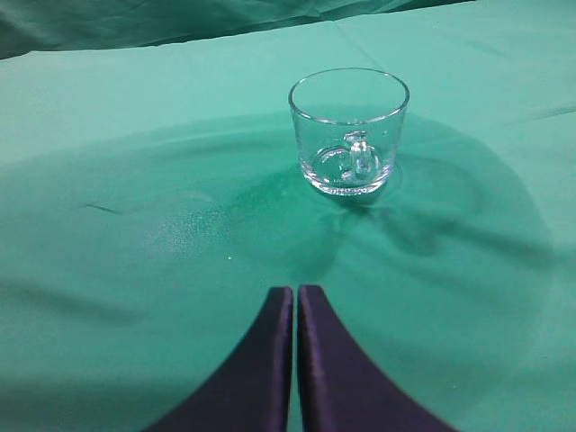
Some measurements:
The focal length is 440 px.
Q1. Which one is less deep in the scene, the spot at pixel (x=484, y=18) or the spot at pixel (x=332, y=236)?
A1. The spot at pixel (x=332, y=236).

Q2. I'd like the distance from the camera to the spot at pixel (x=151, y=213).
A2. 356 mm.

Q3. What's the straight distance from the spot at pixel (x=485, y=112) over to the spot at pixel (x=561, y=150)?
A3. 83 mm.

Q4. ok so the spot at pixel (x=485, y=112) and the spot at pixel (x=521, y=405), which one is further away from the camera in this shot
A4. The spot at pixel (x=485, y=112).

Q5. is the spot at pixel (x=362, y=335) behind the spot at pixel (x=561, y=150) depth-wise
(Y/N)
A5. N.

